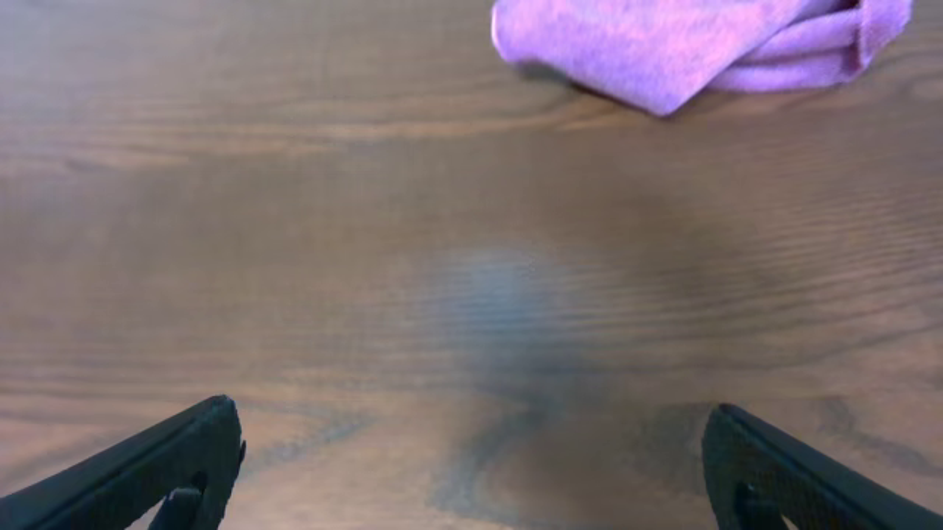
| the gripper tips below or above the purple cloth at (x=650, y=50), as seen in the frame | below |
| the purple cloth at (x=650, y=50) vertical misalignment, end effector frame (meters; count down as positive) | -0.069 |
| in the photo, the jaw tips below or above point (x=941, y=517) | above |
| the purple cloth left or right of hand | right |
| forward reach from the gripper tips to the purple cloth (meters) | 0.222 |
